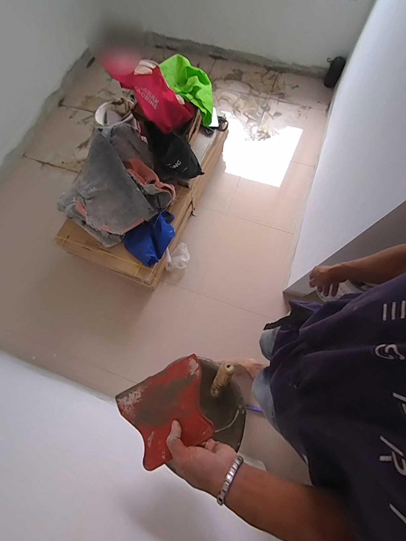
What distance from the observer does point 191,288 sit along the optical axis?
1464mm

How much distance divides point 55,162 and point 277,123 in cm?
178.1

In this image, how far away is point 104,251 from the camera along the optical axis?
4.154 ft

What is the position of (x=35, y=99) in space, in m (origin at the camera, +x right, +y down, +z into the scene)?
(-1.410, -1.441, 1.947)

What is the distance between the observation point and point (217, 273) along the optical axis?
150.4 cm

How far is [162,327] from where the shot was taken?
147.0 centimetres

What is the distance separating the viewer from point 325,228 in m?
1.176

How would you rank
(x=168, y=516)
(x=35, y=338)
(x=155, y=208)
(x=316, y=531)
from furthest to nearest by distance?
(x=35, y=338)
(x=155, y=208)
(x=168, y=516)
(x=316, y=531)

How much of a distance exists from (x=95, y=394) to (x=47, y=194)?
1492 millimetres

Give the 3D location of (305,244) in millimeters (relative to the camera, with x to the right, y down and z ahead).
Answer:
(590, -153, 1333)

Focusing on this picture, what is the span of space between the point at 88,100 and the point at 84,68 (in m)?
0.281

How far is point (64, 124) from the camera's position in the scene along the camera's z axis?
1854 mm

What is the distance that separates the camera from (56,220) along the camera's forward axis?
1871 millimetres

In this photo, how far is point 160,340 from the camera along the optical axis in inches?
57.40

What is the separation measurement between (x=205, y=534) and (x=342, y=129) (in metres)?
1.751

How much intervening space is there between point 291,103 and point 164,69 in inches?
46.39

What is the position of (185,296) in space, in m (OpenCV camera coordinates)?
(-0.108, 0.158, 1.478)

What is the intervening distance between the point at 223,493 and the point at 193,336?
114.3cm

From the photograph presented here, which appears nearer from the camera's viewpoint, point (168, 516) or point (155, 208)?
point (168, 516)

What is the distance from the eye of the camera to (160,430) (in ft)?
1.390

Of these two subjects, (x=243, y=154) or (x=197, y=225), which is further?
(x=243, y=154)

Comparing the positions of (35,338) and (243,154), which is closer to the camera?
(35,338)

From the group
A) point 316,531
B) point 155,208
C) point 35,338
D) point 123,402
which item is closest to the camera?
point 316,531
